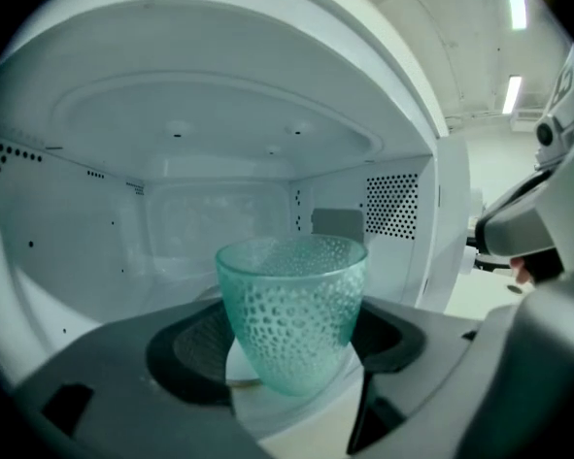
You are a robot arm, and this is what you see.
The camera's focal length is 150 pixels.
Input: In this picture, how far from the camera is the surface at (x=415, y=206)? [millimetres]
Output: Roughly 109 mm.
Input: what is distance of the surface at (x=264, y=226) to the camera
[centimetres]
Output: About 30.3 cm from the camera.
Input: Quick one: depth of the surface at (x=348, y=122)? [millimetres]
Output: 66 mm.
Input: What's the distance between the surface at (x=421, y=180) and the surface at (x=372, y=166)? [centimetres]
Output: I'd say 5.7 cm.
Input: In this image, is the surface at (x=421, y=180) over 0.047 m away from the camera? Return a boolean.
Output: True
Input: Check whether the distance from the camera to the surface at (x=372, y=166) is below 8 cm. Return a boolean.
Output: False
